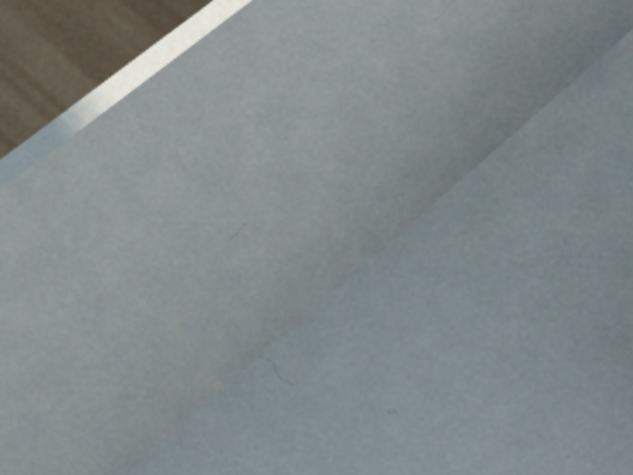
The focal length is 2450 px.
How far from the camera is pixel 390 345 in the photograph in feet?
1.68

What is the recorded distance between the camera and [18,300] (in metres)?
0.41

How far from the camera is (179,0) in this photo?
57.2 centimetres

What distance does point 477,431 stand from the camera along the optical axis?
501 mm

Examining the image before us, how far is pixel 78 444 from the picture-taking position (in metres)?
0.46

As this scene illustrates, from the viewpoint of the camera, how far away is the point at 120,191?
1.349ft

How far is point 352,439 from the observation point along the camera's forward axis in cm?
49.6

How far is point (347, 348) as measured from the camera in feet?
1.68
